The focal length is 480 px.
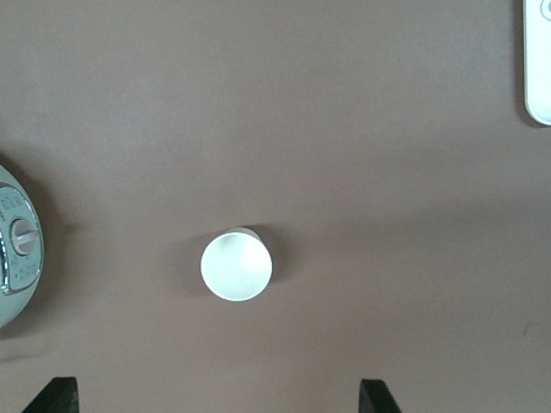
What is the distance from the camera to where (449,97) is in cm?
57.7

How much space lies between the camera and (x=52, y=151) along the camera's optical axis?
22.49 inches

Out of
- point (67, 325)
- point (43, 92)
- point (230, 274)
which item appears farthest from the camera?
point (67, 325)

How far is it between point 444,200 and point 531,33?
0.211 meters

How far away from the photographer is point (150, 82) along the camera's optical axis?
0.563 metres

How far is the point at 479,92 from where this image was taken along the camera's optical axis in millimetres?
577

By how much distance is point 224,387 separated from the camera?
62.3cm

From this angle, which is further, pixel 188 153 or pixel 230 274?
pixel 188 153

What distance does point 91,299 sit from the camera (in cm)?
60.0

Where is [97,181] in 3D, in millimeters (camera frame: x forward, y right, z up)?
(579, -220, 31)

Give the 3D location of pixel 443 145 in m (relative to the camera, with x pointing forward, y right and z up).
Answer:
(0.585, 0.200, 0.072)

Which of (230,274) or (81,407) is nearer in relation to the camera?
(230,274)

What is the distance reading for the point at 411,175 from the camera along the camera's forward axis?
58.9 centimetres

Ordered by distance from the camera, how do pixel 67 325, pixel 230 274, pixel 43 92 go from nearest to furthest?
pixel 230 274 < pixel 43 92 < pixel 67 325

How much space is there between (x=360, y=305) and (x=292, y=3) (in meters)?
0.375

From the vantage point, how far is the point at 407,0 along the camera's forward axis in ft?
1.835

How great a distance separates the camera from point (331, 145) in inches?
22.88

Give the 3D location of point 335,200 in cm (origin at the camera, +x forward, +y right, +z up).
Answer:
(59.1, 7.2, 0.6)

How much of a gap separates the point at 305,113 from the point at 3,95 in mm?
365

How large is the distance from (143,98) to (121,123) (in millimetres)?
40

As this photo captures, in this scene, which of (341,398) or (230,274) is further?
(341,398)

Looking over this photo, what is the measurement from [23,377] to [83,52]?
1.419 feet

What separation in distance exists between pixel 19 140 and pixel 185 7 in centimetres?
25.7
